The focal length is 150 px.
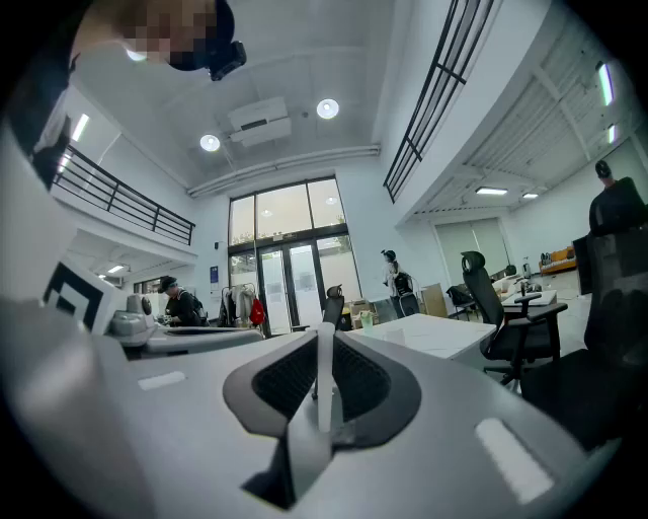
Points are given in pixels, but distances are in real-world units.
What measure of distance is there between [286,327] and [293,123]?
17.491 ft

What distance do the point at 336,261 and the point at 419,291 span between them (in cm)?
207.1

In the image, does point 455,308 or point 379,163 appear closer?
point 455,308

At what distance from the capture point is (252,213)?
426.2 cm

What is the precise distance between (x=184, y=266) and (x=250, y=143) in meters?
4.101

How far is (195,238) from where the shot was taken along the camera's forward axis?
3951 millimetres

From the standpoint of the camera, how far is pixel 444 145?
145.9 centimetres

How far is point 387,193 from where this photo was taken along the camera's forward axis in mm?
3802

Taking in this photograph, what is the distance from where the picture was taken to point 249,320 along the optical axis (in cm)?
320.4

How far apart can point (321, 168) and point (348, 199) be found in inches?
48.56

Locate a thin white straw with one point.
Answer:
(325,381)

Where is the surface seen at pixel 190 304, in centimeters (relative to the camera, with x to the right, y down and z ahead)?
(-165.3, 57.2, 146.5)

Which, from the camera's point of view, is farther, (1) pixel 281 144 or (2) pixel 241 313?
(1) pixel 281 144

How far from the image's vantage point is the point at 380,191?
3835 mm

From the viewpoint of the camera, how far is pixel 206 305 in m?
3.467

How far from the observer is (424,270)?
3325 millimetres

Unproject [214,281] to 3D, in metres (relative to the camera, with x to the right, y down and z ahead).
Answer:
(-3.057, 0.642, 3.609)
